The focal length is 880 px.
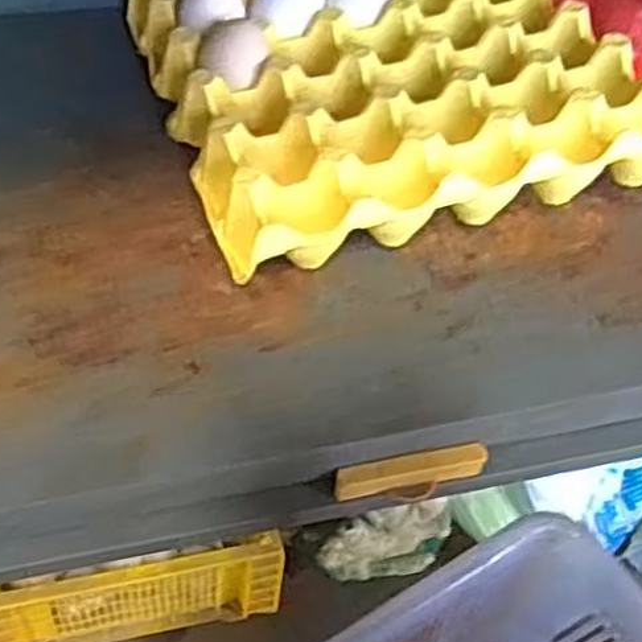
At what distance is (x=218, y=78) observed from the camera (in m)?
0.540

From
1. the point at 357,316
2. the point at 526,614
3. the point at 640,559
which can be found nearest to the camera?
the point at 526,614

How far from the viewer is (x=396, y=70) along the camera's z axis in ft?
1.874

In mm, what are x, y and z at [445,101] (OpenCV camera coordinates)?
(72, -126, 539)

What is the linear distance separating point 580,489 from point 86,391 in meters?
0.418

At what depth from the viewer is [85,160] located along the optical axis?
0.565 metres

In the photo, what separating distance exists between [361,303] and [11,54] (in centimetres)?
34.6

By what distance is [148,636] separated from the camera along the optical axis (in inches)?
26.48

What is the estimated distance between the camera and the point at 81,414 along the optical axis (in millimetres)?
417

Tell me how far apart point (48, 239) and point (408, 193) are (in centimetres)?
20.1

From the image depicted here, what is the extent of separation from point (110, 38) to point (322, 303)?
318 mm

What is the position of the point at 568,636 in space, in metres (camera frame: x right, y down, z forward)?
(0.108, 0.138, 0.376)

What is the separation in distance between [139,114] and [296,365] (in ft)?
0.826

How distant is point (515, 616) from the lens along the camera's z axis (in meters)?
0.391

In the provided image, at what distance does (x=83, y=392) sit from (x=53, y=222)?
129 millimetres

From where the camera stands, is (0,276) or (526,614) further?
(0,276)

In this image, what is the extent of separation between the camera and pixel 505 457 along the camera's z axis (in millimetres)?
457

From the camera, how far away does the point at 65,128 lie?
1.943 feet

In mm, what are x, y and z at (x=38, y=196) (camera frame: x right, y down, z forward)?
(-167, -72, 527)

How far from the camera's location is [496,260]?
51.8 cm

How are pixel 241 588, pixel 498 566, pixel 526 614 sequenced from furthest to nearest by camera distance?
pixel 241 588 > pixel 526 614 > pixel 498 566

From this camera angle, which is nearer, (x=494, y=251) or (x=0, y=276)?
(x=0, y=276)

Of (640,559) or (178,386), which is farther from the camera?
(640,559)
